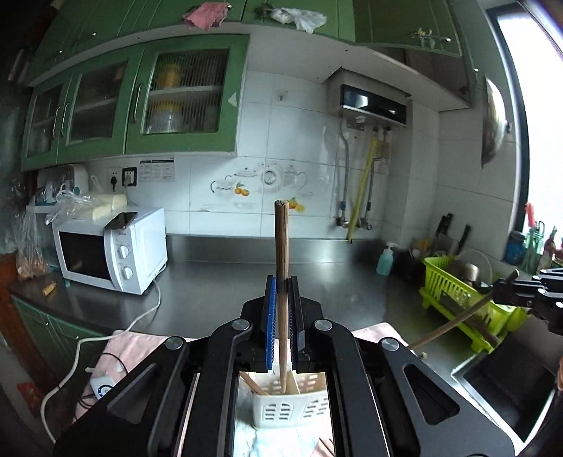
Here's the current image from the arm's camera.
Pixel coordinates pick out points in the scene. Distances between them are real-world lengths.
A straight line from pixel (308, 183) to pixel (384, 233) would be 503 mm long.
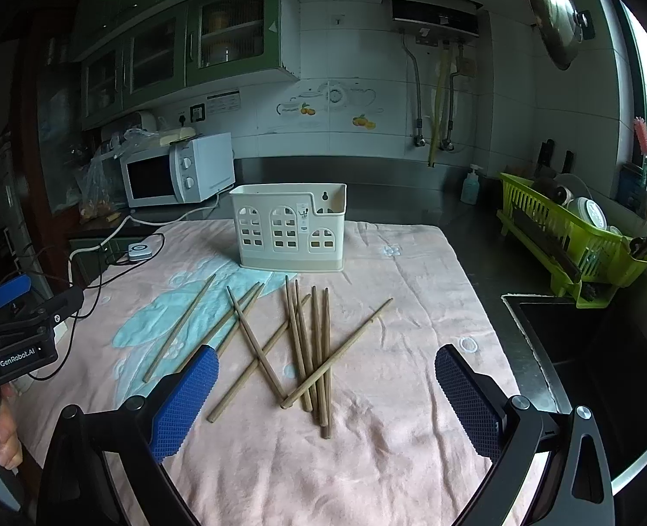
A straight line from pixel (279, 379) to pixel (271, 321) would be 100 mm long.
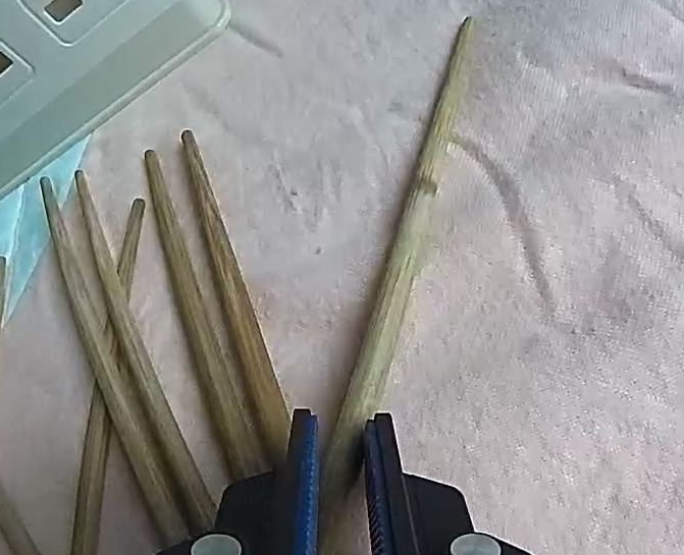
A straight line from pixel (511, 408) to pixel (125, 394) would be 105 mm long.
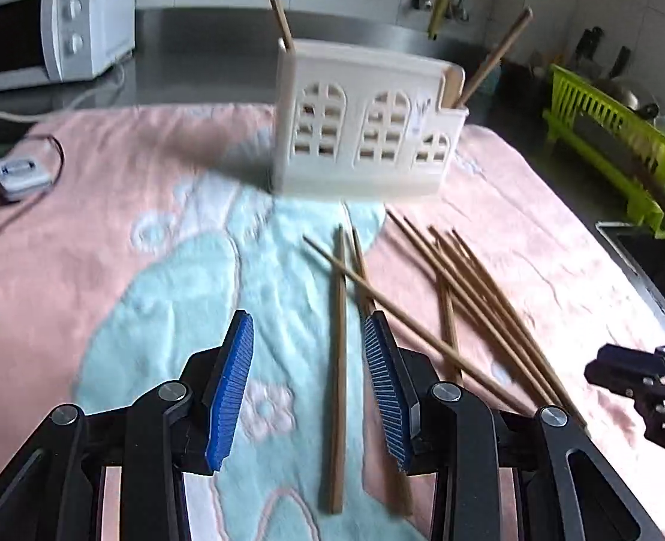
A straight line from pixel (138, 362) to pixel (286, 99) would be 238 mm long.
